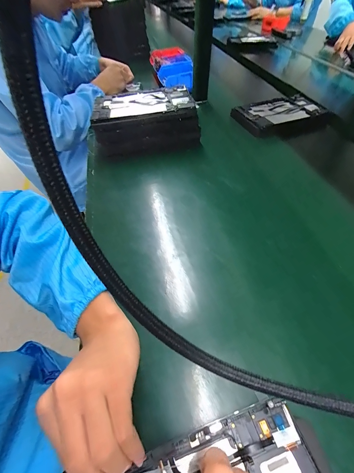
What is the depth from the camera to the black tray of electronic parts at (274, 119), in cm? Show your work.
Edge pixels: (242, 125), (326, 109)
Actual span parallel to the image plane ≈ 26.2 cm
Span in the image = √((326 - 242)² + (125 - 109)²) = 86 px
Focal length ≈ 230 px
Depth = focal length × actual span / span in the image = 230 × 26.2 / 86 = 70.1 cm
